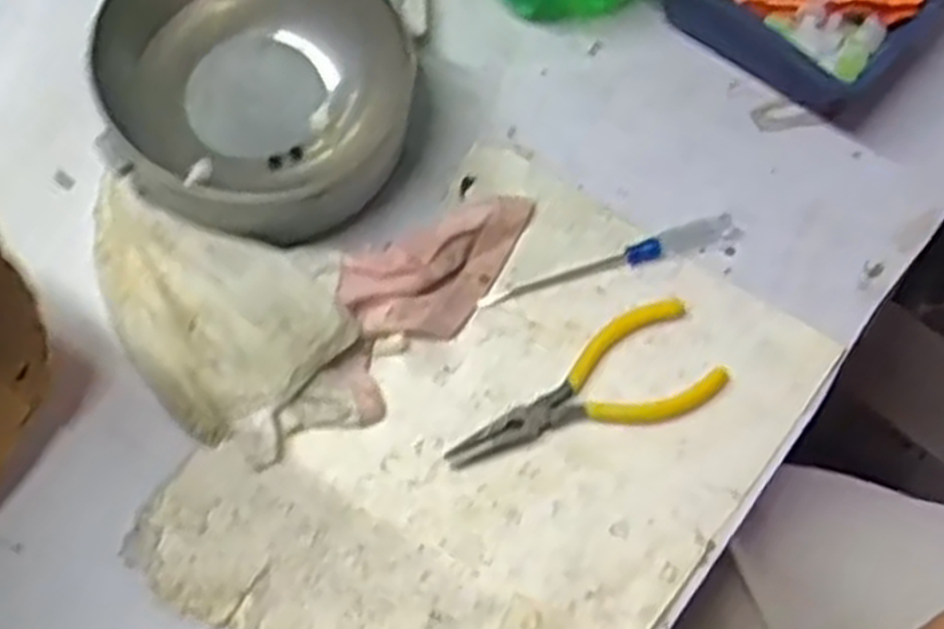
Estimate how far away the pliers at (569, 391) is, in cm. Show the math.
Edge pixels: (450, 468), (686, 314)
Actual size across the line of sight ~ 12.9 cm
Size in pixels = sqrt((686 - 450)**2 + (468 - 314)**2) = 282 px
Focal length ~ 1060 px
Depth = focal length * actual size / size in pixels = 1060 * 12.9 / 282 = 48.5 cm
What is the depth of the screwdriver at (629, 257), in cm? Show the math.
Edge pixels: (481, 306), (732, 222)
Actual size across the line of sight ~ 12.9 cm
Size in pixels = sqrt((732 - 481)**2 + (306 - 222)**2) = 265 px
Depth = focal length * actual size / size in pixels = 1060 * 12.9 / 265 = 51.6 cm
